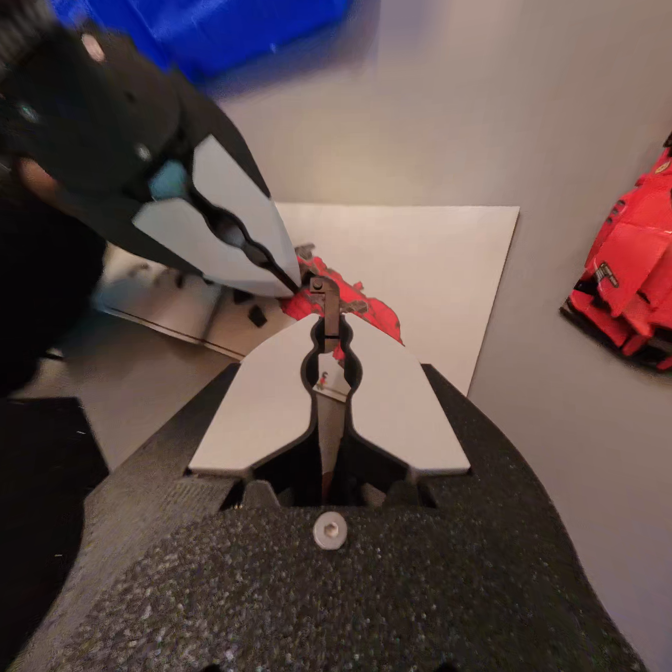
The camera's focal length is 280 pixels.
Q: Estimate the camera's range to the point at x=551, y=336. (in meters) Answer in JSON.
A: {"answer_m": 0.128}
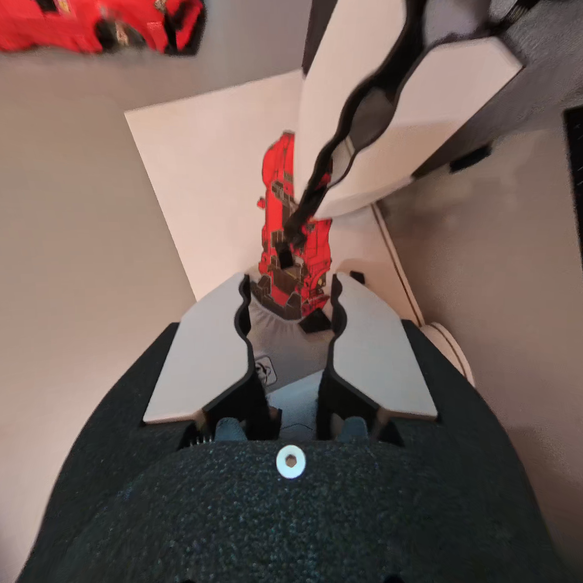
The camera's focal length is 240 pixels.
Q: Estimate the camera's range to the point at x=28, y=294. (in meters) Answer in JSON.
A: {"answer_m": 0.135}
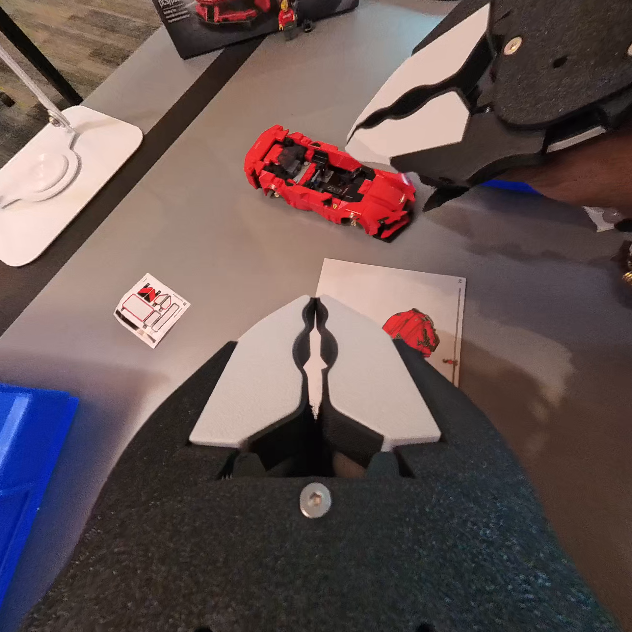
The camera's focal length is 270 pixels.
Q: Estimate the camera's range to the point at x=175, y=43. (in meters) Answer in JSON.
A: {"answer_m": 0.369}
